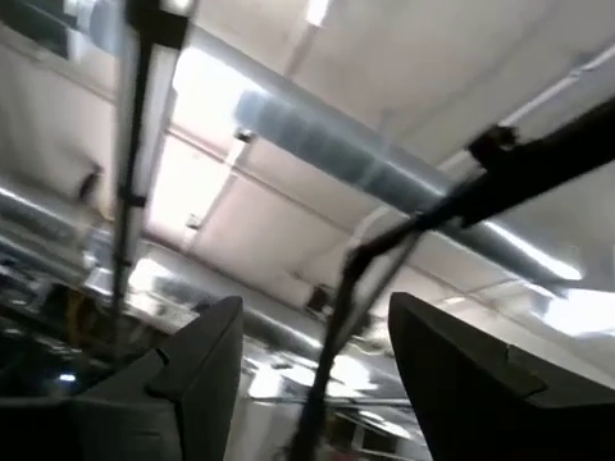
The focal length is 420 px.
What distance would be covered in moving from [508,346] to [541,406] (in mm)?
21

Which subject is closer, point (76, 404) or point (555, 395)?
point (76, 404)

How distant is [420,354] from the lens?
3.52 inches

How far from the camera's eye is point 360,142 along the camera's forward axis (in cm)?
253.5

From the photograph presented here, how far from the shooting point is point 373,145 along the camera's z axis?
2.568m

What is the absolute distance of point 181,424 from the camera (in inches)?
2.35

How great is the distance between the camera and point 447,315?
9.3cm

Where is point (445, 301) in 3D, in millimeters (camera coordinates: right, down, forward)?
(1457, 761, 4540)

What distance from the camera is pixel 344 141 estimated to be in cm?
251.5

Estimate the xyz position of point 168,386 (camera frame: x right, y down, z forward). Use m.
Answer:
(-0.020, 0.023, 0.059)

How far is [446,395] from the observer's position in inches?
3.16

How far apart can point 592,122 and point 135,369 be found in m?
0.583

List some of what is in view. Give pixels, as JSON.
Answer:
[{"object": "ceiling", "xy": [309, 372]}]

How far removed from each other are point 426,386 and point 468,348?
17 millimetres

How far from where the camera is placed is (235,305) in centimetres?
9.7
